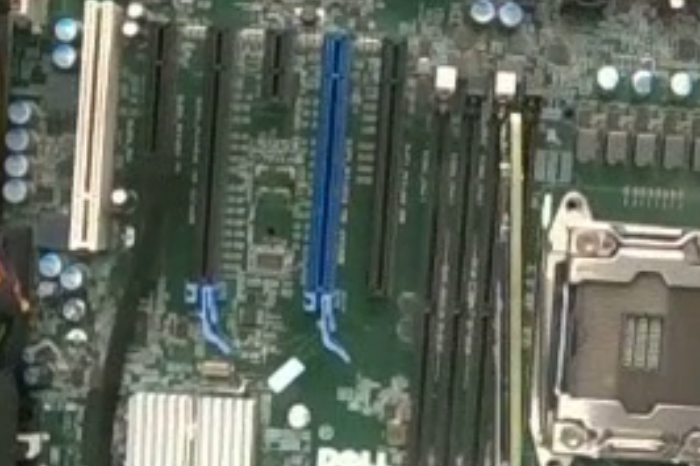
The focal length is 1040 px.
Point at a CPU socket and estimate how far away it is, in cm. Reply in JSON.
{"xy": [640, 322], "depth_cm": 37.2}
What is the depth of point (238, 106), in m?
0.369
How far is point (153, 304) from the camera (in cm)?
37.1
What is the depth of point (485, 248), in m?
0.371
